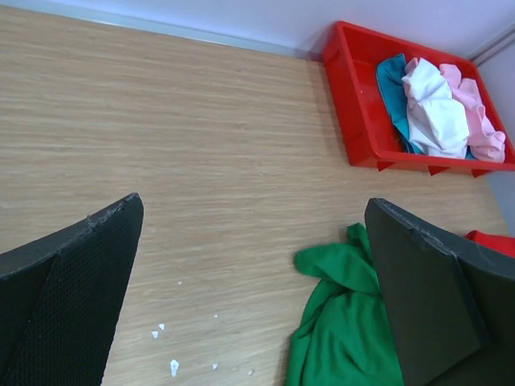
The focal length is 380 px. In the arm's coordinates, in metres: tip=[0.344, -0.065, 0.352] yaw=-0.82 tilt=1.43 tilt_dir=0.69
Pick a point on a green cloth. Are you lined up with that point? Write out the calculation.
Green cloth: pixel (342, 345)
Going straight down, the gripper lands at: (126, 316)
Gap right in the picture ≈ 0.267 m
Gap up in the picture ≈ -0.022 m
Picture right, in the arm's axes = (cos(yaw), sin(yaw)) = (cos(-0.82), sin(-0.82)) = (0.682, -0.731)
Picture up, in the arm's axes = (-sin(yaw), cos(yaw)) = (0.731, 0.682)
Move = gap right * picture right + gap up * picture up = 0.267 * (0.682, -0.731) + (-0.022) * (0.731, 0.682) = (0.166, -0.210) m
New position = tip + move = (0.344, -0.065) + (0.166, -0.210) = (0.510, -0.275) m
Distance to move = sqrt(0.166^2 + (-0.210)^2) = 0.268 m
Lined up (within 0.02 m)? 0.268 >= 0.02, so no
